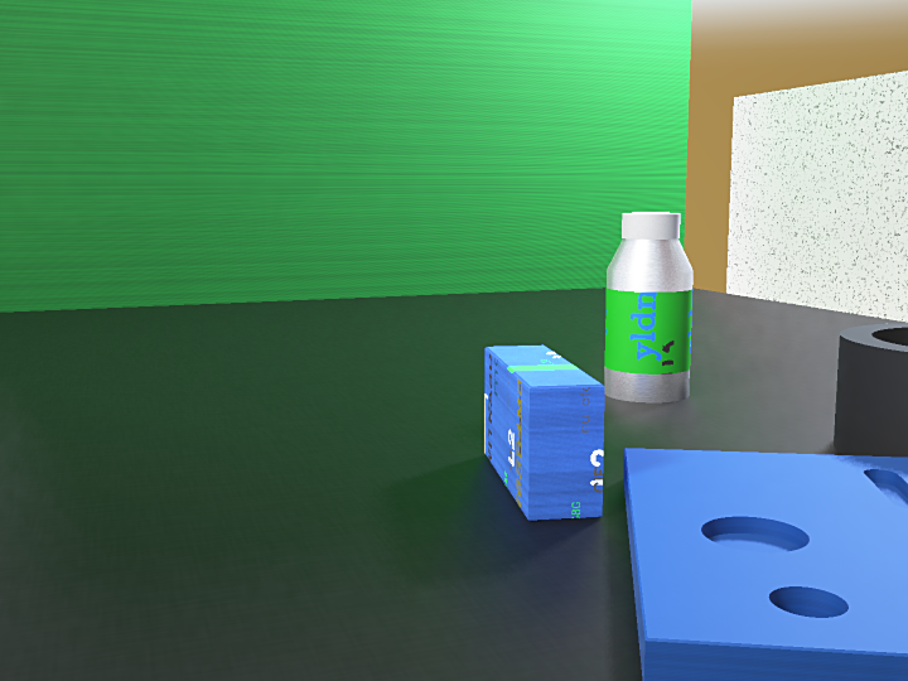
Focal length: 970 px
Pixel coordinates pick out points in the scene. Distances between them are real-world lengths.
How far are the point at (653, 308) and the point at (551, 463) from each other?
roughly 0.197m

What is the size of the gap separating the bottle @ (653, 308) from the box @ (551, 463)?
roughly 0.113m

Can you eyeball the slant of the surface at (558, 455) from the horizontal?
roughly 90 deg

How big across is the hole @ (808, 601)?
roughly 0.018m

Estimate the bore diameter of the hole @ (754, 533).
roughly 0.029m

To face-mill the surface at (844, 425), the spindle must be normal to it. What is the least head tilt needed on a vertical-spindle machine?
roughly 90 deg

